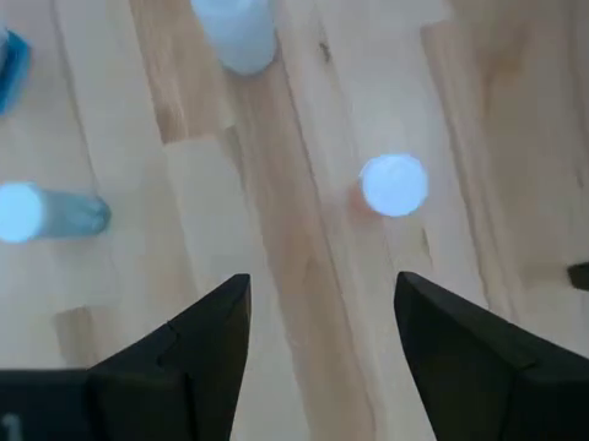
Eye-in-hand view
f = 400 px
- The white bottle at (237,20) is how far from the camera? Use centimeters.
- Around 17 centimeters.
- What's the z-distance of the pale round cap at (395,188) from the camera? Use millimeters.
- 157 millimeters or so.
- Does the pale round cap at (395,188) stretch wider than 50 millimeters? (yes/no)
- No
